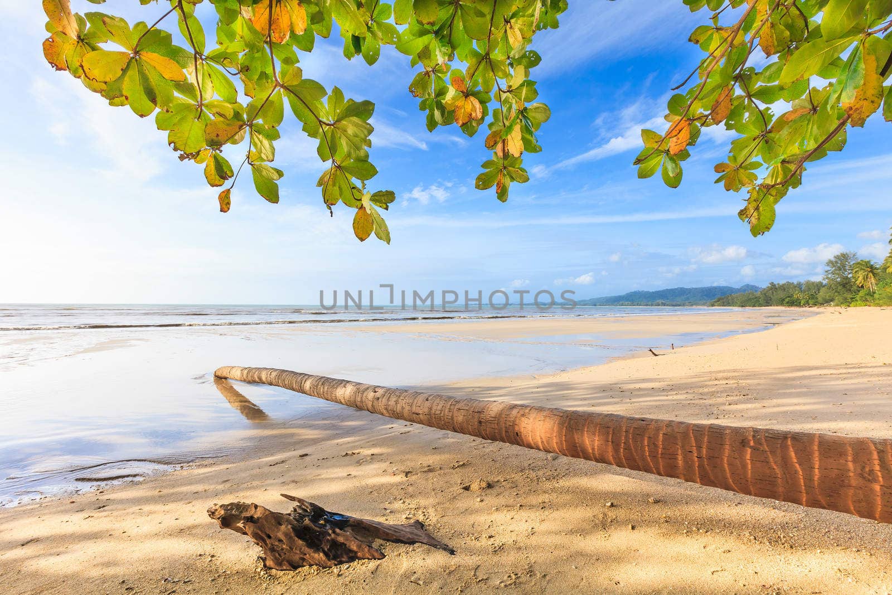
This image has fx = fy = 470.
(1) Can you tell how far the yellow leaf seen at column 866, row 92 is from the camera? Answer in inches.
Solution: 36 inches
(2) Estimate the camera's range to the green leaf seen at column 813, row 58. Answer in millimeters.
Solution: 972 millimeters
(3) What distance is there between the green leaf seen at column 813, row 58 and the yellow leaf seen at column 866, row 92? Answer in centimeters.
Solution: 12 centimeters
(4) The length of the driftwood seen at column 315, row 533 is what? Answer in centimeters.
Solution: 85 centimeters
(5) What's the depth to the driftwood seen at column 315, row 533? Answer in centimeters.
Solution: 164 centimeters
